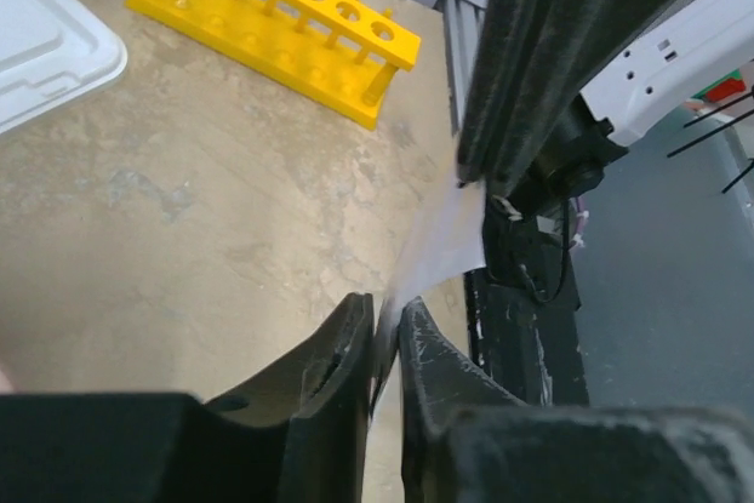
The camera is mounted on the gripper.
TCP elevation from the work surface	0.230 m.
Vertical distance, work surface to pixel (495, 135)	0.300 m.
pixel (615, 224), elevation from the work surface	0.000 m.
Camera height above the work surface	0.357 m.
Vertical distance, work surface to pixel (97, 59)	0.018 m.
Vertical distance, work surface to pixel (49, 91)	0.015 m.
